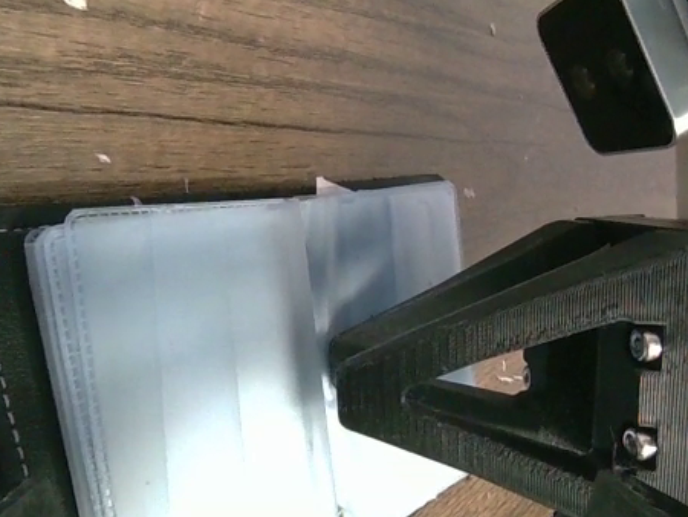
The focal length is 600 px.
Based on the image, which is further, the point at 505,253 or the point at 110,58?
the point at 505,253

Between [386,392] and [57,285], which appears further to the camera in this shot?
[386,392]

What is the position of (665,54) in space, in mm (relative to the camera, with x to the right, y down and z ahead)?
(67, -43, 130)

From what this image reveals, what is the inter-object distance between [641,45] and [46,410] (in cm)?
13.9

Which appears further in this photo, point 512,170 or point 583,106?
point 512,170

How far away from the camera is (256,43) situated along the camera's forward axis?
0.499 feet

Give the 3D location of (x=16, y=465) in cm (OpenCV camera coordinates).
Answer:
(-5.5, 3.5, 9.5)

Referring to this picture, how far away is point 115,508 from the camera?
4.03 inches

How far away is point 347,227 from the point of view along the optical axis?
0.161m

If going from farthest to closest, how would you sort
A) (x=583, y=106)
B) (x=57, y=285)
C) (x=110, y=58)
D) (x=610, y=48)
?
(x=583, y=106), (x=610, y=48), (x=110, y=58), (x=57, y=285)

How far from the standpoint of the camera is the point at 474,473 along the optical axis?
0.430ft

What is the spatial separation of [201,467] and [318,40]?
118 mm

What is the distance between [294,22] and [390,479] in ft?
0.423

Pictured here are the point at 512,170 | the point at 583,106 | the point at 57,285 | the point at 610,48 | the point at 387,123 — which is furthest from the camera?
the point at 512,170

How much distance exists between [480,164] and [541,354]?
105 mm

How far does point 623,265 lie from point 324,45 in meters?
0.102

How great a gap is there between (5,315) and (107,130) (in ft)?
0.138

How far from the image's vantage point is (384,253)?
0.559 ft

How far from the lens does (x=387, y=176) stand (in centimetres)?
19.3

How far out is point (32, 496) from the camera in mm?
84

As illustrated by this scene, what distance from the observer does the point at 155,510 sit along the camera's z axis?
0.109 metres

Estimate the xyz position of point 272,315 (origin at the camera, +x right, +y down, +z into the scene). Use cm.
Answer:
(-1.6, 1.3, 13.6)

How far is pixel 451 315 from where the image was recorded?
0.132m
